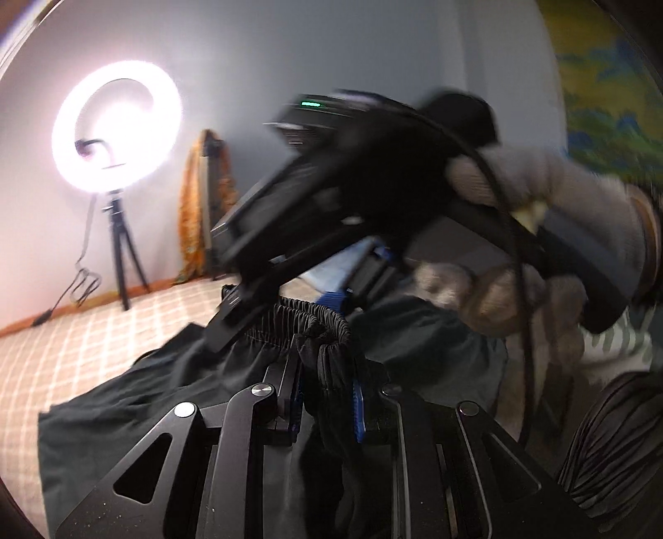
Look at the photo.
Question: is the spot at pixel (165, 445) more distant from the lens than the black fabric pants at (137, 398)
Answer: nope

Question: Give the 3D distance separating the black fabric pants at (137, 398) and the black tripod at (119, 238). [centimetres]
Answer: Looks like 32.1 centimetres.

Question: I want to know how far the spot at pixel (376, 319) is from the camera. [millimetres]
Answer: About 311 millimetres from the camera.

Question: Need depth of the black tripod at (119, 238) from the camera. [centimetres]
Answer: Depth: 34.7 centimetres.

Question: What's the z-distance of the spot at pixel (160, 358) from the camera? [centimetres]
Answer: Its depth is about 23.4 centimetres.

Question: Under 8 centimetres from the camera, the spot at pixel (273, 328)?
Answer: nope

